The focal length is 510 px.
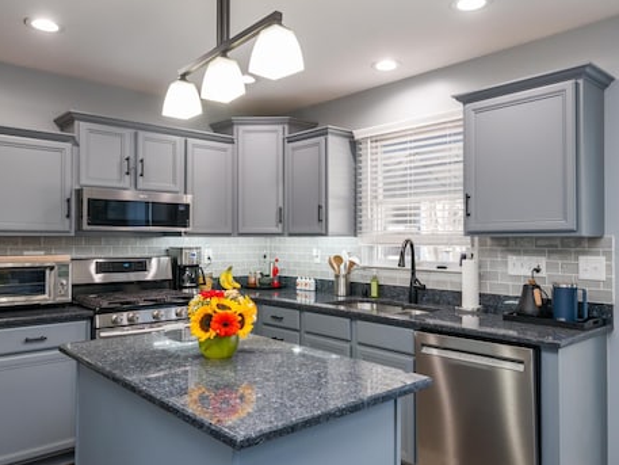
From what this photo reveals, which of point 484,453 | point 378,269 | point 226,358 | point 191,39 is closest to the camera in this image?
point 226,358

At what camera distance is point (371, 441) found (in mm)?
1614

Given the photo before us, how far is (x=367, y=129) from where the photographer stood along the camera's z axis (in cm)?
400

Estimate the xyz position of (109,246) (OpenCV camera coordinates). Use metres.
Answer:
(-1.56, 0.11, 3.90)

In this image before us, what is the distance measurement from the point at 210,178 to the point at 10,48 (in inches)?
64.3

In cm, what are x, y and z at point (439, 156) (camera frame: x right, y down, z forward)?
(91, -53, 361)

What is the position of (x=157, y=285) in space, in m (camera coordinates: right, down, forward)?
(-1.25, 0.43, 4.12)

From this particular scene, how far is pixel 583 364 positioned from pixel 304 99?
294cm

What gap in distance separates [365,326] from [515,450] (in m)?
1.06

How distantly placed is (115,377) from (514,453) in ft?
6.21

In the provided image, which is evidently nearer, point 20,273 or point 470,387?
point 470,387

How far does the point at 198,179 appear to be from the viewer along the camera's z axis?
4.09 metres

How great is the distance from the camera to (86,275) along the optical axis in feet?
12.2

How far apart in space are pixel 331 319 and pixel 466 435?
1.11m

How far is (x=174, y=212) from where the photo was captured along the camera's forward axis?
3836mm

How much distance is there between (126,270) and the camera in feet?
12.8

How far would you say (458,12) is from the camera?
270cm

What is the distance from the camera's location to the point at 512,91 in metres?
2.81

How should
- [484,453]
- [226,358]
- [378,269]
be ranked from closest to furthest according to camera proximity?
[226,358]
[484,453]
[378,269]

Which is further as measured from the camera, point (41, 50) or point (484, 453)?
point (41, 50)

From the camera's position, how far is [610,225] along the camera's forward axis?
109 inches

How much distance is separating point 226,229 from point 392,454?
2857mm

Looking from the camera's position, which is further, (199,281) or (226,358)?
(199,281)
